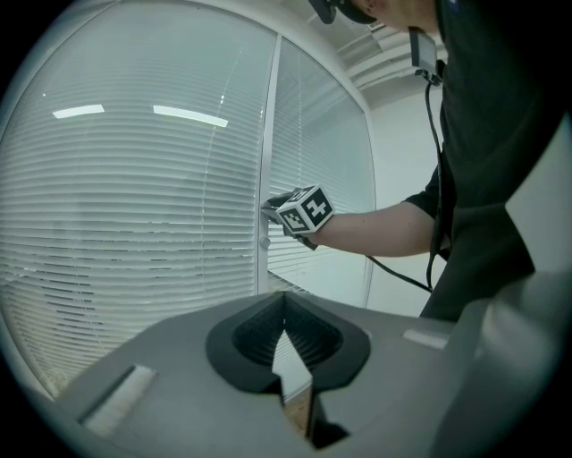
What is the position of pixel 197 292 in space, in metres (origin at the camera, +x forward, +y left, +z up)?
(0.276, 0.216, -0.157)

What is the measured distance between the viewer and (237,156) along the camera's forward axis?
32.7cm

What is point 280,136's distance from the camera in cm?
37.4

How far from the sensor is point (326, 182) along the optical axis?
0.497 m

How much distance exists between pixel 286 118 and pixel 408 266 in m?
1.004

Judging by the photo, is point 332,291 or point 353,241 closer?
point 353,241

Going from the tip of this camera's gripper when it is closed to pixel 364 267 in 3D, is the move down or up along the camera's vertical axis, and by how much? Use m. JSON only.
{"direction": "down", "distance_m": 0.189}

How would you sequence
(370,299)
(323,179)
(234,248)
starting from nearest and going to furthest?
(234,248) → (323,179) → (370,299)

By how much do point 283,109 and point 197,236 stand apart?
48.3cm

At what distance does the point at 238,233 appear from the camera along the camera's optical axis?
0.331m

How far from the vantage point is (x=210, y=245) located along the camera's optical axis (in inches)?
11.62

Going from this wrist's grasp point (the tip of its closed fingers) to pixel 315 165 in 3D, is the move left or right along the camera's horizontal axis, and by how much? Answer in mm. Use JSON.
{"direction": "right", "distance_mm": 99}

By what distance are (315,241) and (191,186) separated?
31.1 cm

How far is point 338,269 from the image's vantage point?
22.26 inches

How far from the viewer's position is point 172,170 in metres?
0.244

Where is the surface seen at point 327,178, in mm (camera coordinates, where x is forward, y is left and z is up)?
(500, -160, 193)

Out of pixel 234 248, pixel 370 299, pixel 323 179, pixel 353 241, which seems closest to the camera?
pixel 353 241

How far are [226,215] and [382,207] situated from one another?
3.038ft

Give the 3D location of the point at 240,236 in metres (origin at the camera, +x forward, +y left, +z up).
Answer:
(0.335, 0.117, -0.023)

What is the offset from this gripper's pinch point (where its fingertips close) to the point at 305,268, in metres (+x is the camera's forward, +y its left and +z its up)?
(0.336, -0.055, -0.087)

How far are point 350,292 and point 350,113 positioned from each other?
109.1 cm

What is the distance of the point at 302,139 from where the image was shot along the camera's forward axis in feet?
1.400

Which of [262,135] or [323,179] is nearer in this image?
[262,135]

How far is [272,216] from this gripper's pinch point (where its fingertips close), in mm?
241

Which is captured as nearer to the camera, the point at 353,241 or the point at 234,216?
the point at 353,241

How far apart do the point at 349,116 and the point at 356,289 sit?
1035 mm

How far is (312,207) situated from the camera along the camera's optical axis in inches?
8.97
